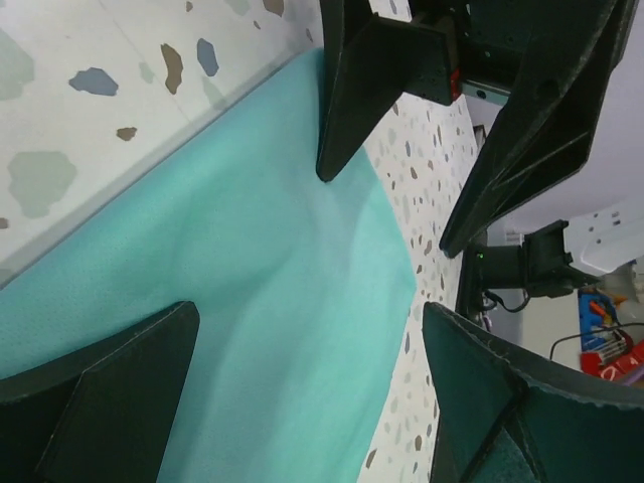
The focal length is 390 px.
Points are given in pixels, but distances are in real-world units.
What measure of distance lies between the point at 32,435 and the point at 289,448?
0.442ft

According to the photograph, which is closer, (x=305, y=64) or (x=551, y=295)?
(x=305, y=64)

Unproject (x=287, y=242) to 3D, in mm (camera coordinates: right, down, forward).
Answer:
(-20, -1, 195)

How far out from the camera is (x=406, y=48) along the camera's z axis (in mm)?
213

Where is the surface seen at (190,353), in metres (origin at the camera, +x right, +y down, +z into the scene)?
(-0.050, 0.040, 0.142)

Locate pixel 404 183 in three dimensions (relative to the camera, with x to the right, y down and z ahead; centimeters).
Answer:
(7.2, -5.8, 37.2)

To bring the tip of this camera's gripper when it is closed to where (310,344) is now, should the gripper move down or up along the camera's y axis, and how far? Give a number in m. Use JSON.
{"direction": "down", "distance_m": 0.027}

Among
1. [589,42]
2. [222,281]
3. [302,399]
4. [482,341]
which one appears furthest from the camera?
[302,399]

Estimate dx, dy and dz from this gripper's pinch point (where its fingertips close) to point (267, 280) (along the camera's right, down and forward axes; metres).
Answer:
(-0.020, -0.008, 0.031)

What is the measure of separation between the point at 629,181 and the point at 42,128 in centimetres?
88.7

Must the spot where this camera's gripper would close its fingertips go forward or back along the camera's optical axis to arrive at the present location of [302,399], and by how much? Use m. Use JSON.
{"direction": "forward", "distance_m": 0.043}

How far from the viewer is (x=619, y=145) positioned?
0.682m

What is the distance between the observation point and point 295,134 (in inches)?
8.28

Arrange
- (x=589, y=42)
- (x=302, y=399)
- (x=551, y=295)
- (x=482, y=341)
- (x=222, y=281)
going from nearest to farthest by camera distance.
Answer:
1. (x=482, y=341)
2. (x=589, y=42)
3. (x=222, y=281)
4. (x=302, y=399)
5. (x=551, y=295)

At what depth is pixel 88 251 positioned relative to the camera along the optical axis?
118 millimetres

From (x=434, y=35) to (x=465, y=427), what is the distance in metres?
0.177

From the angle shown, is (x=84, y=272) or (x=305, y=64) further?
(x=305, y=64)

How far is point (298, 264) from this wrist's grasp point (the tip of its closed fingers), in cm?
5.4

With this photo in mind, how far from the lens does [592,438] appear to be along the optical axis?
0.181ft

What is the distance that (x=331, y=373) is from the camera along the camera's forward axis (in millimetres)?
214

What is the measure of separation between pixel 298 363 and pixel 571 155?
161 mm

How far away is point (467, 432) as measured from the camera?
0.101m

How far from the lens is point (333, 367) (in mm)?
216

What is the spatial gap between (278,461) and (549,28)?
0.657 ft

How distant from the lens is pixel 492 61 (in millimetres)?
206

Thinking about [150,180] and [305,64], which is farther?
[305,64]

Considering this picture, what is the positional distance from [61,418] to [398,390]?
0.974 ft
